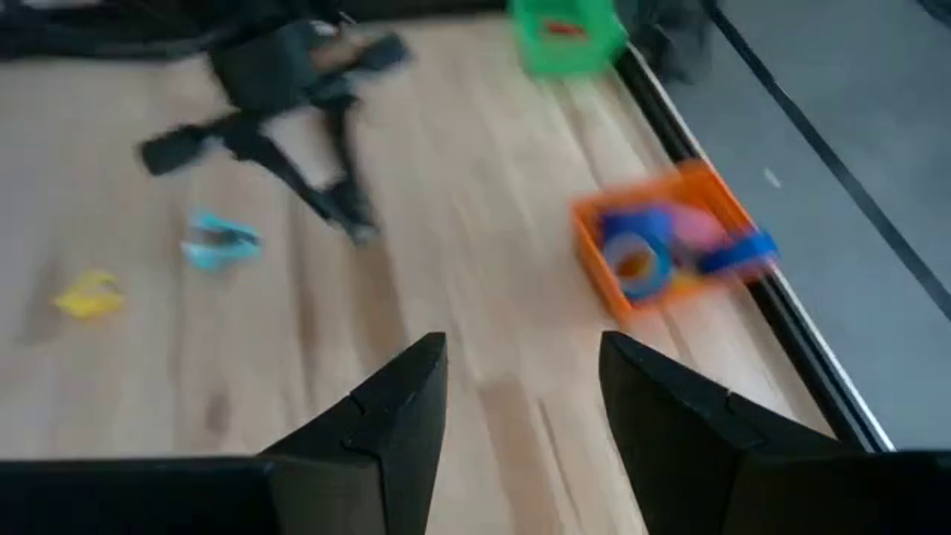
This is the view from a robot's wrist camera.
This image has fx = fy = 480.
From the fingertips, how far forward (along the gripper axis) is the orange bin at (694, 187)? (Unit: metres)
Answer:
approx. 0.361 metres
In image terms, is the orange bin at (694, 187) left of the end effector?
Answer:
no
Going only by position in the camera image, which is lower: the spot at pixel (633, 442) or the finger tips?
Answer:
the spot at pixel (633, 442)
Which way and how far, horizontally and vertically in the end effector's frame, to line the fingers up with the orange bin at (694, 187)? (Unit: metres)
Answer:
right by 0.189 metres and down by 0.034 metres
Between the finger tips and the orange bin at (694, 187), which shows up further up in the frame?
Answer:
the orange bin at (694, 187)
